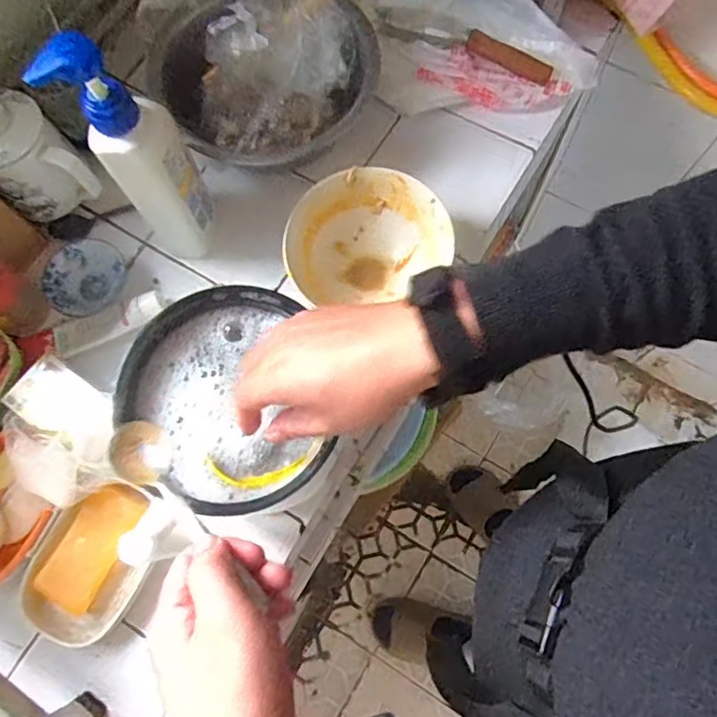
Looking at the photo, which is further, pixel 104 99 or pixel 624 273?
pixel 104 99

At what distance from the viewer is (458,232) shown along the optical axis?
0.607m

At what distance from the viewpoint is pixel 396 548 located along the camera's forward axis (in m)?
1.345

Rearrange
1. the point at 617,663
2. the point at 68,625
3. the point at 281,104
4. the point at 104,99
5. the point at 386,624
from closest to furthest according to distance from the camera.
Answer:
the point at 617,663 < the point at 104,99 < the point at 68,625 < the point at 281,104 < the point at 386,624

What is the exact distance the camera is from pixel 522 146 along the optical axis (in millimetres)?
632

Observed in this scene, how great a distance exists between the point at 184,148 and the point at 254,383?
27.9 cm

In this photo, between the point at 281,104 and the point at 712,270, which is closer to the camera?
the point at 712,270

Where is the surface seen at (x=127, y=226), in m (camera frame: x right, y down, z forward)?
(-0.252, -0.143, 0.628)

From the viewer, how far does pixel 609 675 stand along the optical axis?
0.871ft

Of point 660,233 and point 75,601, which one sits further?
point 75,601

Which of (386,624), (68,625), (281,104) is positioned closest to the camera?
(68,625)

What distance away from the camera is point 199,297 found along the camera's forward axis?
45.4 cm

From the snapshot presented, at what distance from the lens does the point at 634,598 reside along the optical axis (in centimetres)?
27.1

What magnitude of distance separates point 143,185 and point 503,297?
1.119 ft

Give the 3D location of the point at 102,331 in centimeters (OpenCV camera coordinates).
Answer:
(-25.6, -2.7, 57.8)

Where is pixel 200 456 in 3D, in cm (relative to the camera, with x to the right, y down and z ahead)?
(-12.1, 7.5, 44.1)

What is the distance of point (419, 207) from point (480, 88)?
190mm

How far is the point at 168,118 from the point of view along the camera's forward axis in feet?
1.582

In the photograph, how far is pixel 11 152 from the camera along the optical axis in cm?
54.8

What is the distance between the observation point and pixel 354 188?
0.551m

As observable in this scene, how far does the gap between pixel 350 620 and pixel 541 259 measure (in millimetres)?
1207

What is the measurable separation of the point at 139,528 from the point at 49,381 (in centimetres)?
21.3

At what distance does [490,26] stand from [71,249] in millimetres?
524
